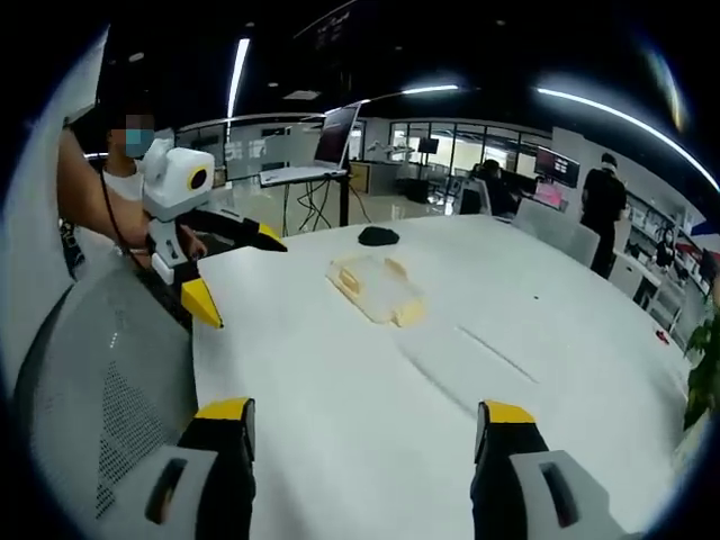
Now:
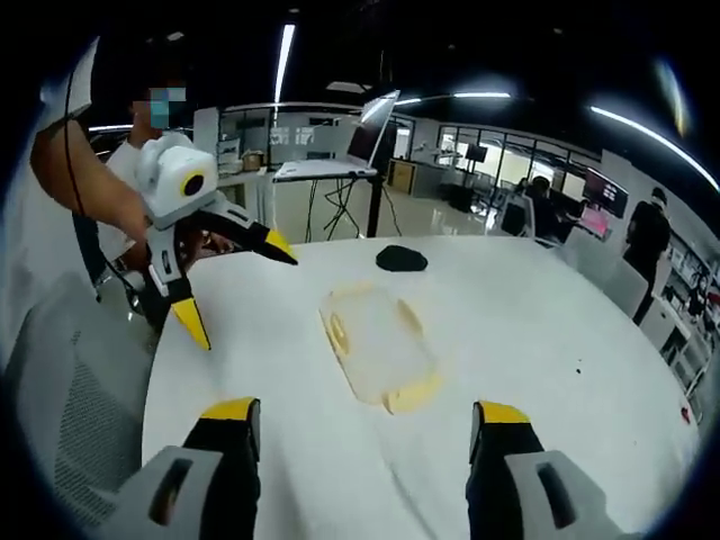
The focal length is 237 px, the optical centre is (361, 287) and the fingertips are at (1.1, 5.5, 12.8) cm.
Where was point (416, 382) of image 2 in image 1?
[411, 307]
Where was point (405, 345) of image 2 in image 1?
[396, 288]
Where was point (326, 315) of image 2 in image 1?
[334, 275]
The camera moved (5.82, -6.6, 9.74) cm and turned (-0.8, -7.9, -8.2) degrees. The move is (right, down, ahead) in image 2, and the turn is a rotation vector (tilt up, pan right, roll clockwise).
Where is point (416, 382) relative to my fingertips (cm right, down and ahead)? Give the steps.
Match in image 1: (411, 307)
Lens distortion: too large to triangulate
Estimated depth ≈ 24.3 cm
Right of the camera ≈ 6.0 cm
Down from the camera ≈ 10.6 cm
Offset = (right, down, depth) - fingertips = (6.0, 10.6, 24.3) - (1.1, 5.5, 12.8) = (4.9, 5.1, 11.5) cm
If I closed now, would that point be between the fingertips? no
